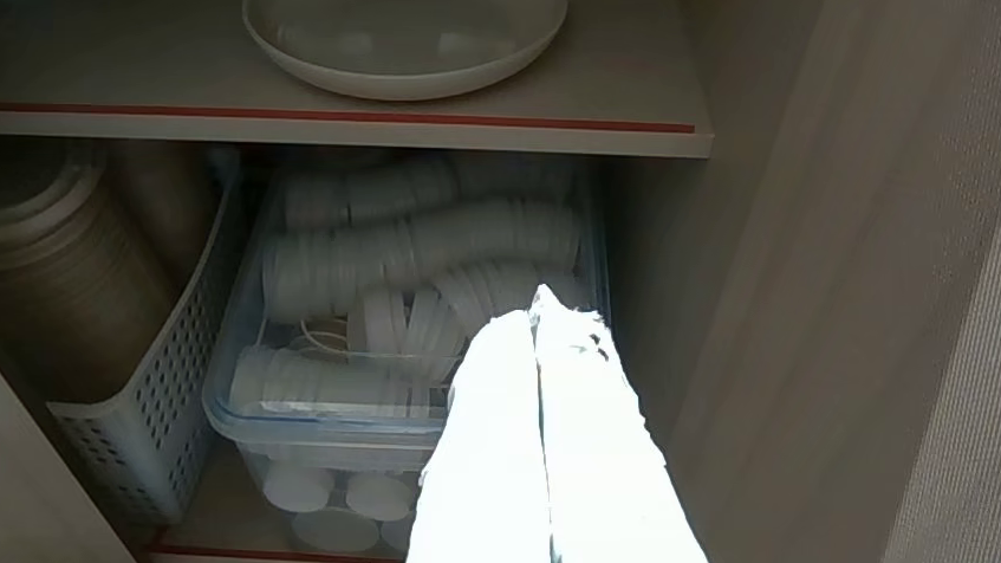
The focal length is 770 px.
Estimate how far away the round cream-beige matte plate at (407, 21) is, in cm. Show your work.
Actual size ≈ 19.7 cm
Endpoints: (245, 21), (561, 21)
Size in pixels = 561 - 245 = 316 px
Distance = focal length * actual size / size in pixels = 770 * 19.7 / 316 = 48.0 cm
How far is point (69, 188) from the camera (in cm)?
53.3
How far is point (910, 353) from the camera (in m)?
0.23
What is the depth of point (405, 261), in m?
0.67
